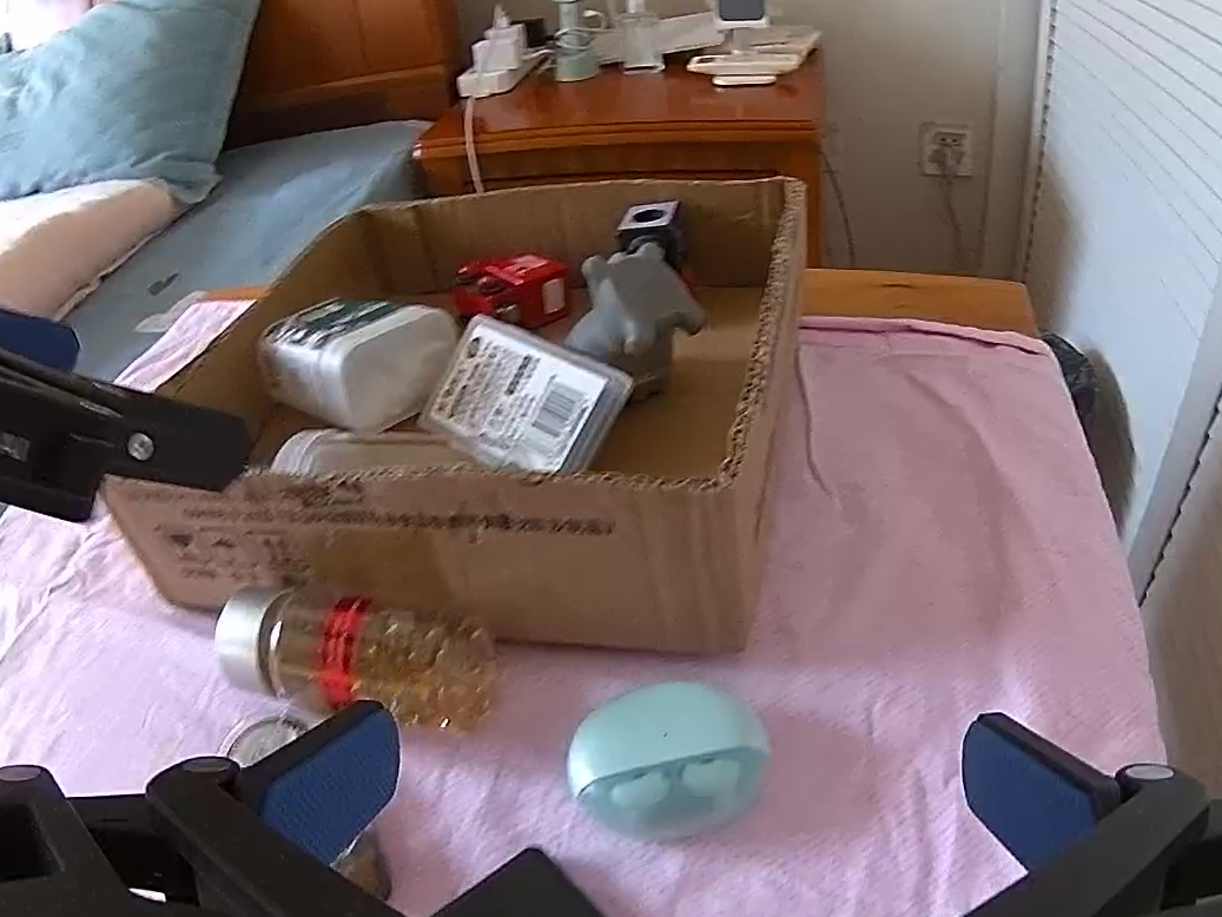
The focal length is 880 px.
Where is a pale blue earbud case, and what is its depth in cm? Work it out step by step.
Location: (669, 759)
Endpoints: (570, 785), (767, 736)
Span in pixels = √((767 - 570)² + (785 - 736)²) = 203 px
Actual span ≈ 5.9 cm
Depth = focal length · actual span / span in pixels = 880 · 5.9 / 203 = 25.6 cm
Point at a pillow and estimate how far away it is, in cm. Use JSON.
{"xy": [126, 93], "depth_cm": 86.4}
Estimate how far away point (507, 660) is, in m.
0.30
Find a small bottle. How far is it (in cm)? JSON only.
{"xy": [316, 652], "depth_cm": 25.8}
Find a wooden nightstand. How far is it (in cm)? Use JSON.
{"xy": [611, 125], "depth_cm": 90.2}
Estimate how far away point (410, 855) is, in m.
0.24
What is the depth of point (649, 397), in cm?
37.9
